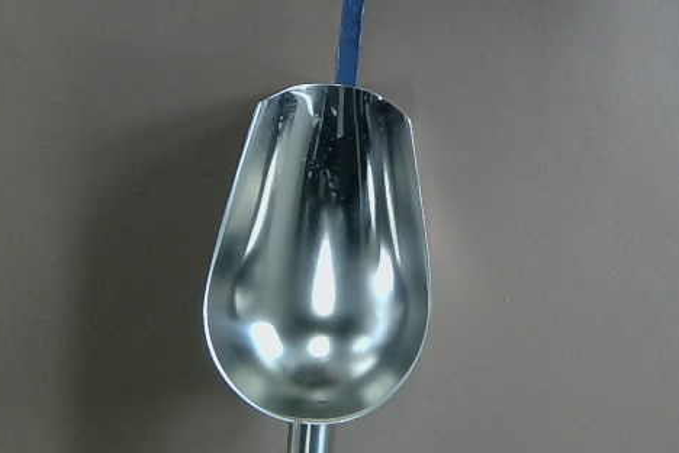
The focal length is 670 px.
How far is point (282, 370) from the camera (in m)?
0.294
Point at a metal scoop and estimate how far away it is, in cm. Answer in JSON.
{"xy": [319, 292], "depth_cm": 30.1}
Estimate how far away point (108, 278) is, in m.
0.329
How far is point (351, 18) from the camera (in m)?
0.319
